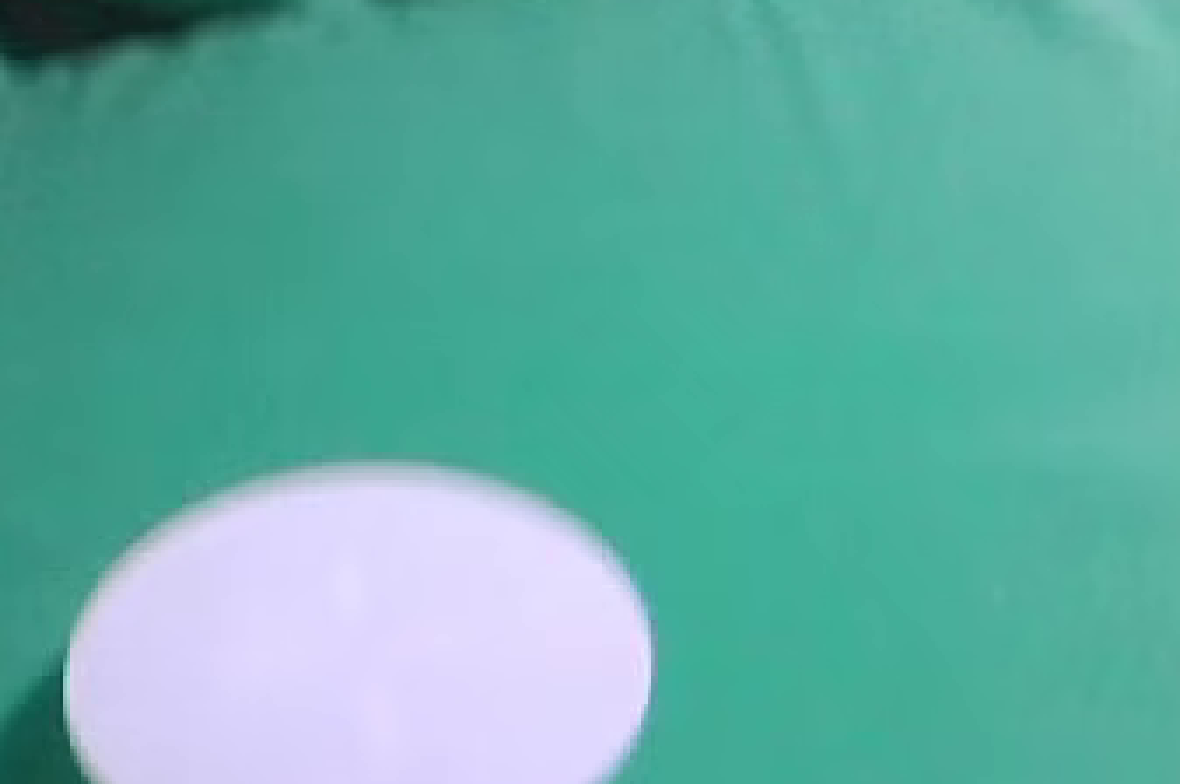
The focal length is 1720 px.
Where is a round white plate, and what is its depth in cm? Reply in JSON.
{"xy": [355, 677], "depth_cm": 35.1}
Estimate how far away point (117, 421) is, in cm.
45.5
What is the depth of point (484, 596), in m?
0.37
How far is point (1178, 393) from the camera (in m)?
0.40
